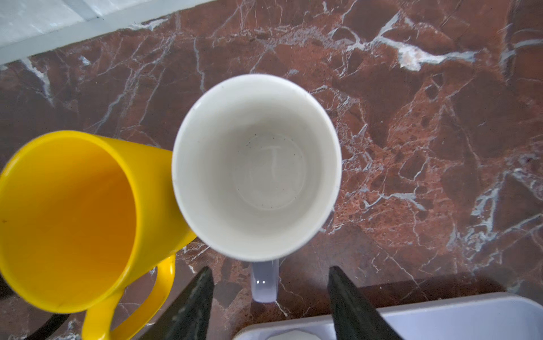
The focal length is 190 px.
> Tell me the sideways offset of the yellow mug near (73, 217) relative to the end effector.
122 millimetres to the left.
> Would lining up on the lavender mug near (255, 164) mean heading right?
No.
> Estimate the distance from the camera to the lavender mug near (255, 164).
About 176 millimetres.
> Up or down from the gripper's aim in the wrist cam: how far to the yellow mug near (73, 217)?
9 millimetres up.
